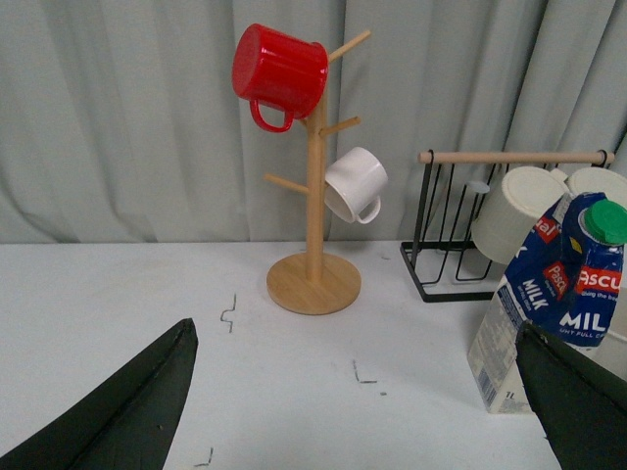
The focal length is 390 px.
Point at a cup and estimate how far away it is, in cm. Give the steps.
Location: (279, 72)
Opposite edges: (261, 126), (290, 36)
Size in the image = √((290 - 261)² + (126 - 36)²) = 95 px
Actual size ≈ 8.3 cm
Distance from the camera = focal length · actual size / size in the image = 390 · 8.3 / 95 = 34.1 cm
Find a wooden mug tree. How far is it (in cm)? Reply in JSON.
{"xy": [314, 281], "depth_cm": 51.7}
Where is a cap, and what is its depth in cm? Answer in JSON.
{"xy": [605, 215], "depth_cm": 27.1}
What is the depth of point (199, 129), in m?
0.499
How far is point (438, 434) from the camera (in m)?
0.354
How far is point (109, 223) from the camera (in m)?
0.584
